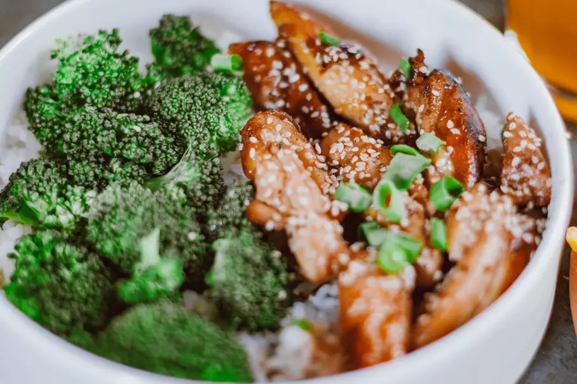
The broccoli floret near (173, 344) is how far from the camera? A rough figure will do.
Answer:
21 centimeters
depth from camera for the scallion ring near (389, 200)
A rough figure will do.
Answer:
24 centimeters
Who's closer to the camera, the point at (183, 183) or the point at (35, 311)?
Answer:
the point at (35, 311)
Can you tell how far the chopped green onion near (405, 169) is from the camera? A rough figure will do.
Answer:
25 centimeters
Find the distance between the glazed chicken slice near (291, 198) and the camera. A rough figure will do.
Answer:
24 centimeters
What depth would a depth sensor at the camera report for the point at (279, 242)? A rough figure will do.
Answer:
25 centimeters
